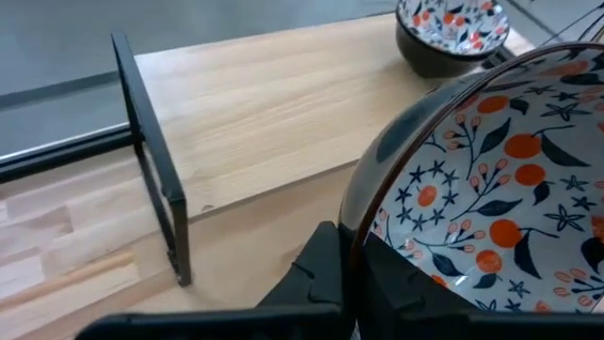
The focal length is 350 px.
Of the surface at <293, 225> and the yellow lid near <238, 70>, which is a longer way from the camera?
I can't answer that: there isn't a yellow lid in the photo.

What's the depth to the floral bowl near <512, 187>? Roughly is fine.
Approximately 0.15 m.

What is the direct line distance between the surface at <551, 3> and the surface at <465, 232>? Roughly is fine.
Close to 3.69 m.

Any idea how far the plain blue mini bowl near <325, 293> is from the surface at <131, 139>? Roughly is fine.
I don't see the plain blue mini bowl anywhere in the frame.

